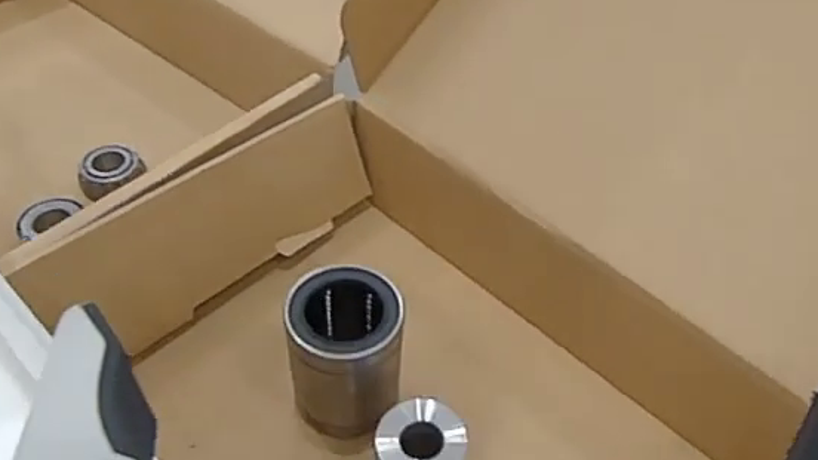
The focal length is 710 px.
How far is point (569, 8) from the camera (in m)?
0.36
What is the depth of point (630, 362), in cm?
33.9
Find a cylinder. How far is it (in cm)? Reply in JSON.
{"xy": [344, 368], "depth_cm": 28.5}
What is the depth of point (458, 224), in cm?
37.6
